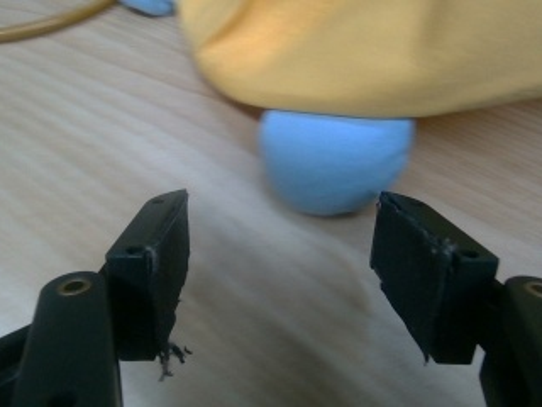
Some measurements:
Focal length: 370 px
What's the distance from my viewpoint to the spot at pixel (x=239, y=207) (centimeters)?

13 centimeters

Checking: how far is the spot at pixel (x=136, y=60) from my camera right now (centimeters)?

15 centimeters

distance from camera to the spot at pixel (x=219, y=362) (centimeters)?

10 centimeters

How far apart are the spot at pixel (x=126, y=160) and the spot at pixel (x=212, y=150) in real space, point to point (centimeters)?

3 centimeters

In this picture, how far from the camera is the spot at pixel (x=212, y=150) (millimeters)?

134 millimeters

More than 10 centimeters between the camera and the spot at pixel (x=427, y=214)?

no

